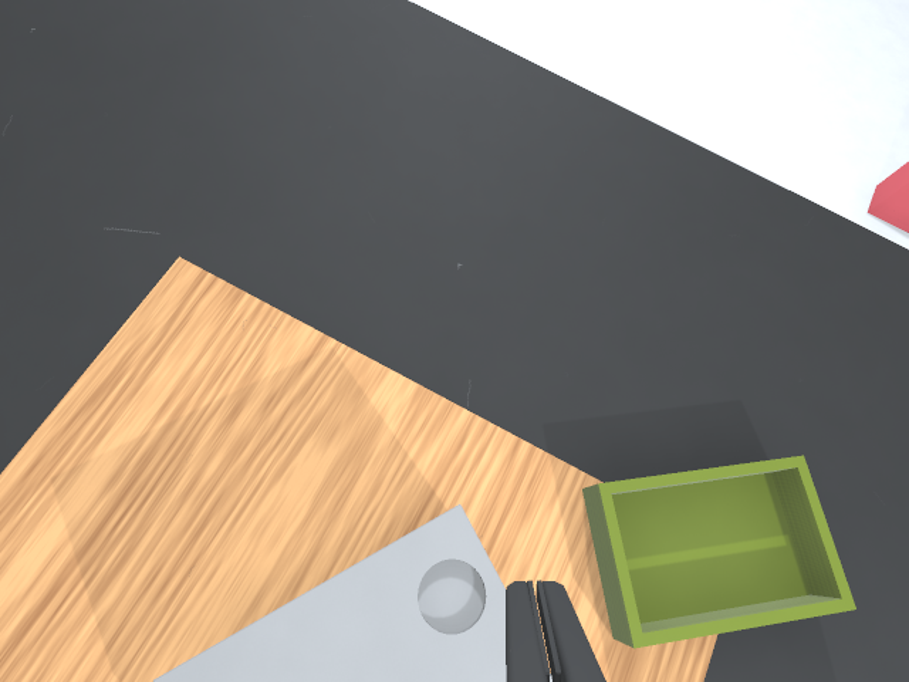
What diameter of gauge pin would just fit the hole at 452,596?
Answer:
0.031 metres.
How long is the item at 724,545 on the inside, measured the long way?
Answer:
0.116 metres.
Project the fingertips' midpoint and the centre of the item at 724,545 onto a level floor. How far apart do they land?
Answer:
0.151 metres.
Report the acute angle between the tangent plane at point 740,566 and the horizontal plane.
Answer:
0 deg.
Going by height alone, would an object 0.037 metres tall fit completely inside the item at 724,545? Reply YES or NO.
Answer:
NO.
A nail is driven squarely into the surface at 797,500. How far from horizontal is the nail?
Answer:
0 deg.
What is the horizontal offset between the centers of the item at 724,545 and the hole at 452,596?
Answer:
0.158 metres.
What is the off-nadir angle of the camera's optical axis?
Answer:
21 deg.
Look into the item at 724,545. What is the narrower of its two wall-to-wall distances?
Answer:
0.072 metres.
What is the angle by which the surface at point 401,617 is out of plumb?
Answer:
90 deg.
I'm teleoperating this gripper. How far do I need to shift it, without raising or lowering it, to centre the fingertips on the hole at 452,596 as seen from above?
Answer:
0.015 metres.
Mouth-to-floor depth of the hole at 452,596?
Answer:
0.005 metres.
